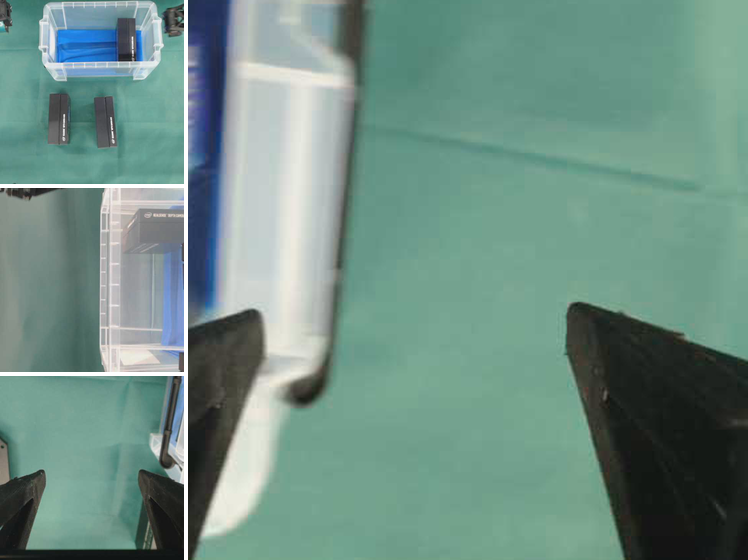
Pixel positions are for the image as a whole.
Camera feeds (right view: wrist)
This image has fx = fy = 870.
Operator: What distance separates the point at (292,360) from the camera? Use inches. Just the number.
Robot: 8.9
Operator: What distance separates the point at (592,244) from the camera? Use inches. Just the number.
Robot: 15.2
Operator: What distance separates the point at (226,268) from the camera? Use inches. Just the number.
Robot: 8.6
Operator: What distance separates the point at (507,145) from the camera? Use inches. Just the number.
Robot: 14.8
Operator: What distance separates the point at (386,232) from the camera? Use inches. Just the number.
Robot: 15.2
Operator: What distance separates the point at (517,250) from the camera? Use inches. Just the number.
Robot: 15.3
